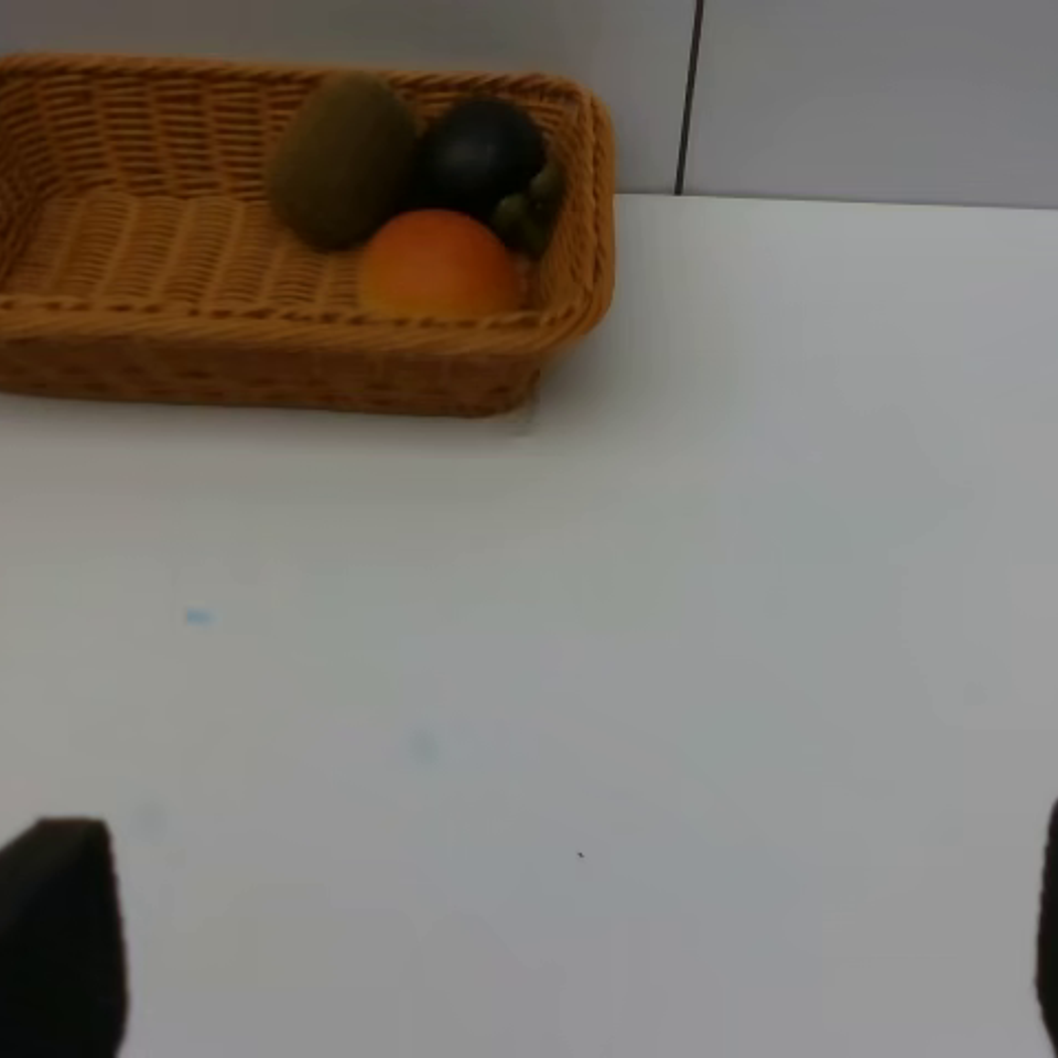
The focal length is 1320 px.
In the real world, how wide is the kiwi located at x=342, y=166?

~6.4 centimeters

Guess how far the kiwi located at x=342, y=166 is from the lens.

~65.4 centimeters

